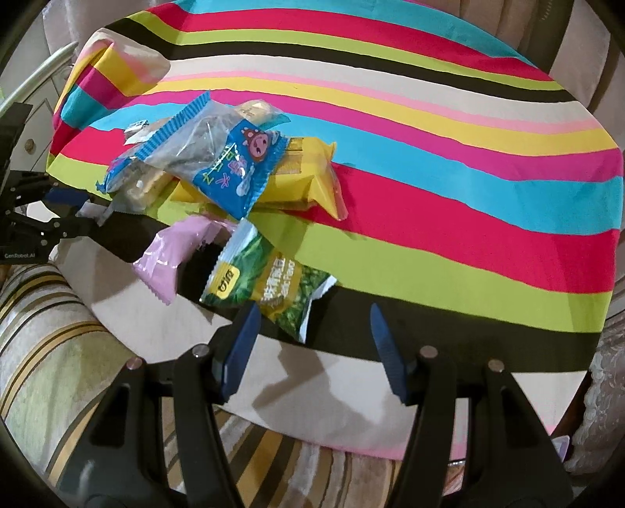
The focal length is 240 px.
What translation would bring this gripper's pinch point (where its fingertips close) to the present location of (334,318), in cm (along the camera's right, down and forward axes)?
(1.1, 0.9, 1.5)

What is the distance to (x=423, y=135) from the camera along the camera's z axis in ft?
0.793

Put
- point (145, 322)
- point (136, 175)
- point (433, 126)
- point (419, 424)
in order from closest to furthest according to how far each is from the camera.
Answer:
1. point (419, 424)
2. point (145, 322)
3. point (136, 175)
4. point (433, 126)

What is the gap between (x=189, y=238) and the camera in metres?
0.130

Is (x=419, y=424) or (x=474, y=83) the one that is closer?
(x=419, y=424)

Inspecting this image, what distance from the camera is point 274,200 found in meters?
0.155

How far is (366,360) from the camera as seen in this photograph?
133mm

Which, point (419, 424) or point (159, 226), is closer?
point (419, 424)

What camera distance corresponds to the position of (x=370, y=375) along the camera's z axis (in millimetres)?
128

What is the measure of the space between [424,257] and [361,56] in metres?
0.355

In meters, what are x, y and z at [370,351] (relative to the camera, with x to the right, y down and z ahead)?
(0.034, 0.066, 0.136)

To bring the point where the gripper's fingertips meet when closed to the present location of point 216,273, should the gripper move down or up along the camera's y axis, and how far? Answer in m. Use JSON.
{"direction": "up", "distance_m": 0.021}

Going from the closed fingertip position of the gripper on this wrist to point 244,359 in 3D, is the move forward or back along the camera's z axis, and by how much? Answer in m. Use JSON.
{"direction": "back", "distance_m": 0.040}

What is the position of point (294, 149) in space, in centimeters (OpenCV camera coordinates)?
(-1.5, -6.6, 15.7)

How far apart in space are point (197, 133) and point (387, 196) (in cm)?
15.2

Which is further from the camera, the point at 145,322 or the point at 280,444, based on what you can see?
the point at 145,322

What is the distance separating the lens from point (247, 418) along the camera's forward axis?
0.364 feet

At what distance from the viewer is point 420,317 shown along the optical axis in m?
0.147

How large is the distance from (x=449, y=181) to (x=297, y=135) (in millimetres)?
160

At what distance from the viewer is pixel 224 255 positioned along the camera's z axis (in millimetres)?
123

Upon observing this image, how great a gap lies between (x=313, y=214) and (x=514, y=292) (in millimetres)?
191

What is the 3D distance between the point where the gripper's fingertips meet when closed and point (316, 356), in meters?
0.030

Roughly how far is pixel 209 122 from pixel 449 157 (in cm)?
23.8

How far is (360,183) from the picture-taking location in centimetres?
19.8

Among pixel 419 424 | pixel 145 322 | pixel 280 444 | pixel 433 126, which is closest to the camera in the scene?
pixel 419 424

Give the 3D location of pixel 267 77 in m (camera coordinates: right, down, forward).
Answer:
(-0.071, -0.247, 0.289)

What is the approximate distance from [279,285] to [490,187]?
243 mm
